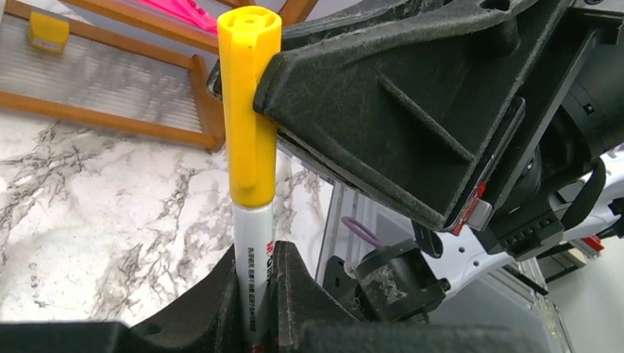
Question: Is pixel column 571, row 105 more than 5 inches from where the picture was taken?
Answer: Yep.

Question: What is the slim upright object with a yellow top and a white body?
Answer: A marker or pen

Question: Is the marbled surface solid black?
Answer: No, it is white with grey veins.

Question: Depth check: which is nearer the camera, pixel column 562, row 305 or the yellow cap at column 247, row 100?
Answer: The yellow cap at column 247, row 100.

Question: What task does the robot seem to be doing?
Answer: Gripping or moving a marker

